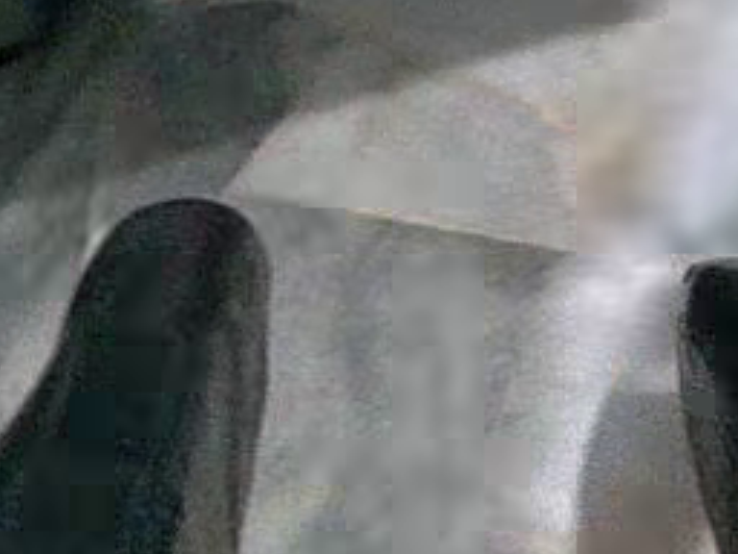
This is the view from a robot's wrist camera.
(1) How much distance separates the camera from the spot at pixel (494, 298) in mm? Just the number.
Solution: 810
(2) I'm trying to figure out if the spot at pixel (258, 41) or the spot at pixel (485, 249) is closer to the camera. Which?
Solution: spot at pixel (485, 249)
(3) What is the depth value of the spot at pixel (384, 373) in mm? Just the number.
Solution: 838
(4) What's the depth to the spot at pixel (500, 313) in mm? Just the number.
Solution: 805
